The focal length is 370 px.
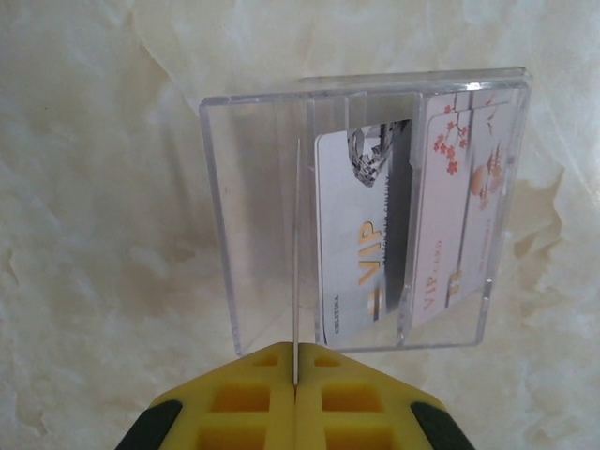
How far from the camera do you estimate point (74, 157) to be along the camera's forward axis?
0.656ft

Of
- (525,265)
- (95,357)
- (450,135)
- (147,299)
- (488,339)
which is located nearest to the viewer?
(450,135)

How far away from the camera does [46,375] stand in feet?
0.922

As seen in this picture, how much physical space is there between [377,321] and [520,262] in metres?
0.081

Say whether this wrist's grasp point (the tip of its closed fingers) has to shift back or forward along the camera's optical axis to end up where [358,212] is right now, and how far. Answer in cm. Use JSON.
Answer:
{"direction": "forward", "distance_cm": 4.3}

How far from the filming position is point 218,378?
7.2cm

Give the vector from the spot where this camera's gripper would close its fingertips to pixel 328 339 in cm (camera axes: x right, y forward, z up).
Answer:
(1.3, 5.5, -1.1)

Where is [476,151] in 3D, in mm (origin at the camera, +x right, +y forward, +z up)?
(70, 140, 29)

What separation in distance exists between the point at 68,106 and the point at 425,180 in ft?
0.587

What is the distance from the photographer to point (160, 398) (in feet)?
0.214

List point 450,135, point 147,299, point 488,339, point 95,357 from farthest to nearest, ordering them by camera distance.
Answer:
point 95,357
point 147,299
point 488,339
point 450,135

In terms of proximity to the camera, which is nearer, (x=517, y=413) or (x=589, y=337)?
(x=589, y=337)

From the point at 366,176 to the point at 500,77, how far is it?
75 millimetres

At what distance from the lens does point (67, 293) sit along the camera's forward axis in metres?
0.243

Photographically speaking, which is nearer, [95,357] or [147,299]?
[147,299]

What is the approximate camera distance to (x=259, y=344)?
232mm

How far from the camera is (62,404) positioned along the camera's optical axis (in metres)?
0.292

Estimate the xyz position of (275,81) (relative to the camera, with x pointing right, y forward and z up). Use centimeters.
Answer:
(-0.8, 16.7, 6.7)

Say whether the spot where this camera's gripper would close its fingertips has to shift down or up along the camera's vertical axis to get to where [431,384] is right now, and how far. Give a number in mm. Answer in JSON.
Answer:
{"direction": "down", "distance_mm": 60}

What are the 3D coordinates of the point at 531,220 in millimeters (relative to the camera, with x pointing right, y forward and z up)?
(112, 172, 3)

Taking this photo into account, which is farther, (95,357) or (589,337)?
(95,357)

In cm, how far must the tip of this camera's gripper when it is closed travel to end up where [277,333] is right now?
13.6

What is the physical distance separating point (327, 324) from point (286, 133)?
0.090 metres

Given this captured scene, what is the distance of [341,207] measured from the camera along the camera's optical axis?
0.132 metres

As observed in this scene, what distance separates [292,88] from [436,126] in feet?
0.235

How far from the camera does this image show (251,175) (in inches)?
7.36

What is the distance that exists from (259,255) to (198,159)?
0.060 meters
